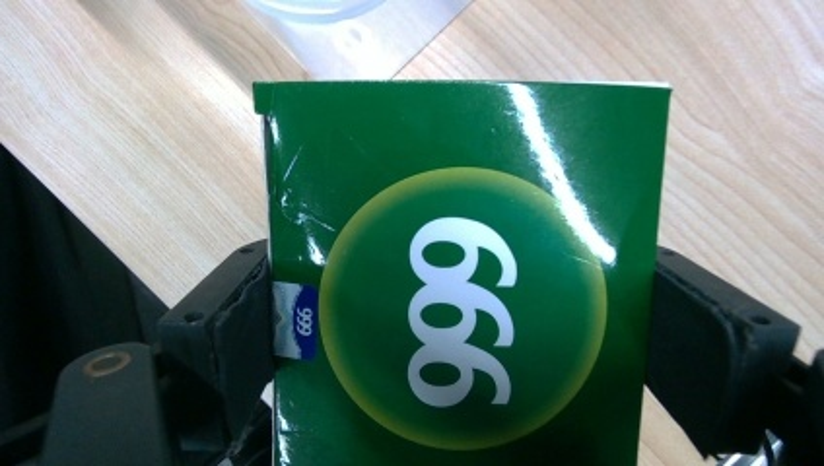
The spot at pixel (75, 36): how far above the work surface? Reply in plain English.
Its height is 0.0 cm.
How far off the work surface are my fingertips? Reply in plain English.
The drop is 10.2 cm.
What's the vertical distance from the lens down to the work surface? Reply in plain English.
It's 21.4 cm up.
